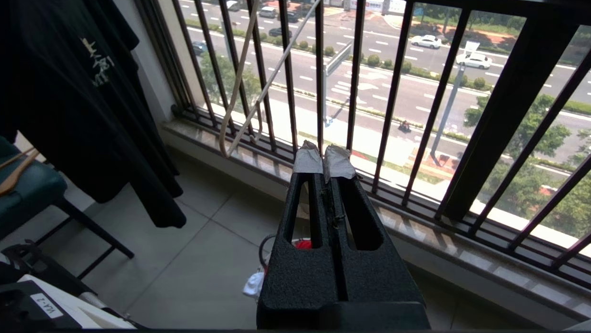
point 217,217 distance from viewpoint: 1.64 m
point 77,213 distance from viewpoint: 1.25 m
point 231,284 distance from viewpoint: 1.40 m
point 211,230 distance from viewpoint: 1.59 m
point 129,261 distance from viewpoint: 1.52 m
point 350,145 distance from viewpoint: 1.17 m
